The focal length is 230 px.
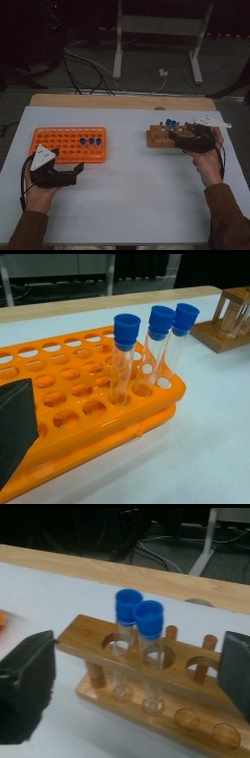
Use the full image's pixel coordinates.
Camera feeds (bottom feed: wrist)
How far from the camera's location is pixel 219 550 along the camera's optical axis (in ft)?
5.434

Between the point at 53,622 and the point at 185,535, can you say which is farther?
the point at 185,535

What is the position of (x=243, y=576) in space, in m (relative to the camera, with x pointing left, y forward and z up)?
(-0.723, 1.417, 0.348)

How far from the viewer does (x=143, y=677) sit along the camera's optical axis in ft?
0.474

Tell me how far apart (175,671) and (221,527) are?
2093 millimetres

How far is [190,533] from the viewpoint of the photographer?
1.912 m

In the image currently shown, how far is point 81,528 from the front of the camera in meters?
1.436

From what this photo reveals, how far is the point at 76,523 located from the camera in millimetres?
1404

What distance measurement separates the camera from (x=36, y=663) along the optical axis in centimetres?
7.3

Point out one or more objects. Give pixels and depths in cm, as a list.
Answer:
- wooden rack (185, 690): 13.4 cm

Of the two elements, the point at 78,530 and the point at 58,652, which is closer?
the point at 58,652

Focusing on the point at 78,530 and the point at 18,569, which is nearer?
the point at 18,569

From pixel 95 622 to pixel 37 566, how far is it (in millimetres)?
358

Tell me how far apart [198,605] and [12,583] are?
314 mm

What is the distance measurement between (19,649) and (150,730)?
15.6cm

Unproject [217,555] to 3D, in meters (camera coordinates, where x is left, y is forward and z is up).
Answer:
(-0.642, 1.608, 0.543)

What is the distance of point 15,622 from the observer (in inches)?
12.46

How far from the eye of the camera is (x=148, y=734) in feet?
0.651
